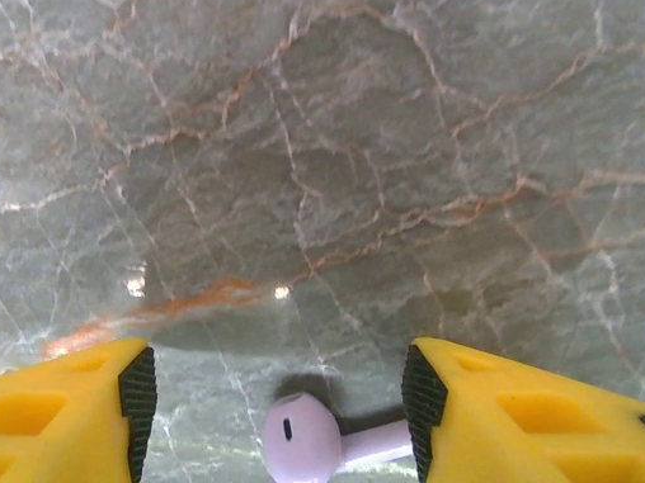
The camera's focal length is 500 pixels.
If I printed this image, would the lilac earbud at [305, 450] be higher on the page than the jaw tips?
no
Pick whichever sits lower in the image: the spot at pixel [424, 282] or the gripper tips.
the gripper tips
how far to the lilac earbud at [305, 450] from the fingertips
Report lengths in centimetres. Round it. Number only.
2
